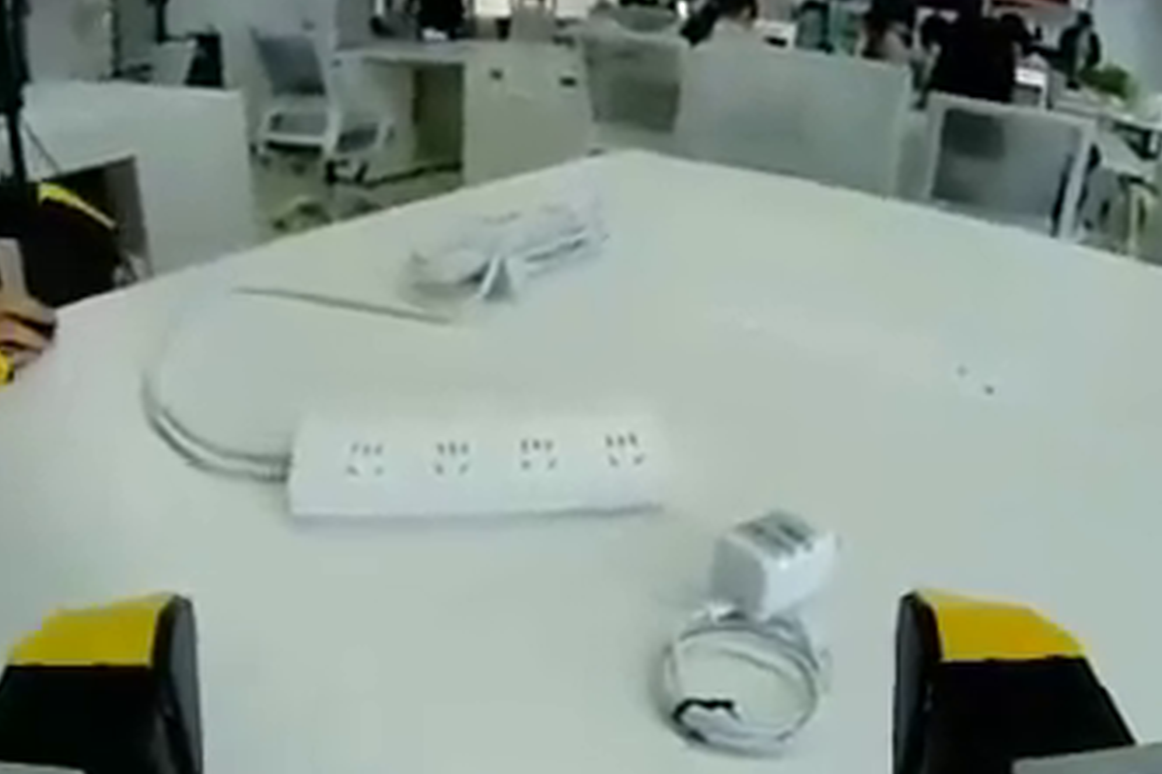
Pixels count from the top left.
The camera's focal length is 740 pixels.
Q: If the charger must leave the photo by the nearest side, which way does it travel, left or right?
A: Right.
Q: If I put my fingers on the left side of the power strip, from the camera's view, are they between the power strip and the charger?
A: No.
